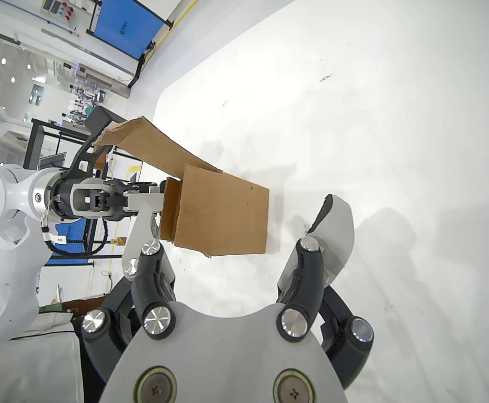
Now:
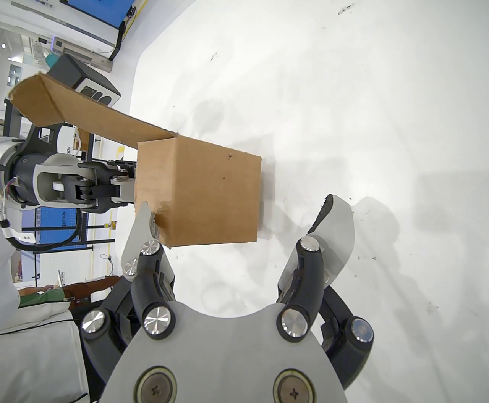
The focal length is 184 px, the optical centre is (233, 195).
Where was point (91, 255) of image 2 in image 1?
[91, 272]
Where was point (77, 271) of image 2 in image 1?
[76, 288]
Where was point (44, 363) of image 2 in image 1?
[44, 371]
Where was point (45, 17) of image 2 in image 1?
[71, 45]
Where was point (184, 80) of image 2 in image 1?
[200, 118]
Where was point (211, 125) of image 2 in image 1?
[221, 156]
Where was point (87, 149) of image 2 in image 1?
[103, 167]
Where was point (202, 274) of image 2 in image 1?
[206, 284]
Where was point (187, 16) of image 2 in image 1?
[205, 67]
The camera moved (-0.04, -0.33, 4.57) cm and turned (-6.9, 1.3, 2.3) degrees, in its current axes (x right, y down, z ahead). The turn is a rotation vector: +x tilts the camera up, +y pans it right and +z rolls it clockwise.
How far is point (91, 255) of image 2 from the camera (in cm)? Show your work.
Match in image 1: (91, 272)
Lens distortion: small
Without the rotation = (91, 272) rotated by (6.9, -1.3, -2.3) degrees = (93, 254)
Disparity in x = 93 - 91 = 2 px, too small to triangulate
Depth ~ 349.1 cm
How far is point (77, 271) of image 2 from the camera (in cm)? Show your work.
Match in image 1: (76, 288)
Lens distortion: small
Without the rotation = (76, 288) rotated by (6.9, -1.3, -2.3) degrees = (81, 269)
Disparity in x = 81 - 77 = 4 px, too small to triangulate
Depth ~ 334.5 cm
